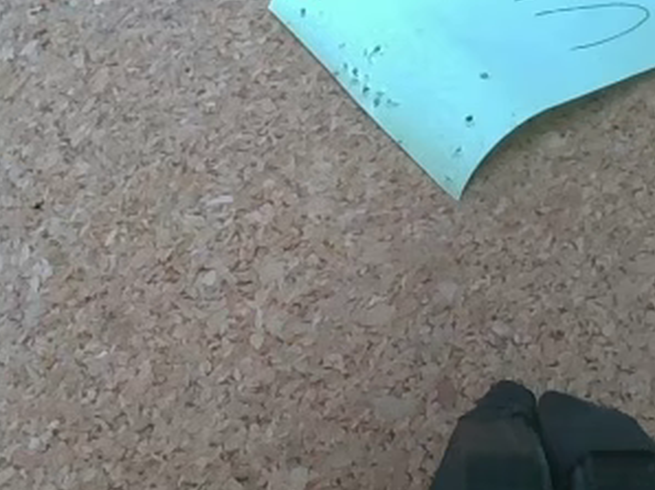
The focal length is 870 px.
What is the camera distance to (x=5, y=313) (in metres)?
0.126

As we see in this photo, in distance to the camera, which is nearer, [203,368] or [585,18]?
[203,368]

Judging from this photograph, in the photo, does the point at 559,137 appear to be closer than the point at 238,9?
Yes

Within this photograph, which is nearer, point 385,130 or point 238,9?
point 385,130

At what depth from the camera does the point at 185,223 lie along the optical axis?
0.427 ft

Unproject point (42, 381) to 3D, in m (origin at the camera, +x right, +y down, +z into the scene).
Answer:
(-0.037, 0.018, 0.119)

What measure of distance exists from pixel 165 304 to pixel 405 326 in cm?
3.3

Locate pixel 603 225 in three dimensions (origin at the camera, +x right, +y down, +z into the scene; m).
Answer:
(0.038, -0.003, 0.119)

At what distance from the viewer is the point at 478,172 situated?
0.418ft

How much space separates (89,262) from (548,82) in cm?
7.3

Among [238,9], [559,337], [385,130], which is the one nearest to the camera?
[559,337]

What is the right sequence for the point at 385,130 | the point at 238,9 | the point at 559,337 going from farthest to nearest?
the point at 238,9, the point at 385,130, the point at 559,337

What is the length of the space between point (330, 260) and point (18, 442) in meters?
0.046

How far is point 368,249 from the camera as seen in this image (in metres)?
0.123

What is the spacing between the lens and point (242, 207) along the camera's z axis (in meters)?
0.130

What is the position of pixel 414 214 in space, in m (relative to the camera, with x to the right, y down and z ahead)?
(0.013, -0.004, 0.125)

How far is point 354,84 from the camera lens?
0.140 metres

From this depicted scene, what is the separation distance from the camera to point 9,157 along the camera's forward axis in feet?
0.468

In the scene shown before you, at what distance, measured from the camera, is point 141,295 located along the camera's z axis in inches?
4.89

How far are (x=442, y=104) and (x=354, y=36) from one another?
0.82 inches

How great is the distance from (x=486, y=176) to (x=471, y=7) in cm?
3.5

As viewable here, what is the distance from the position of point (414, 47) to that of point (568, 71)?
0.025m

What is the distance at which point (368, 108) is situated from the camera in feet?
0.450
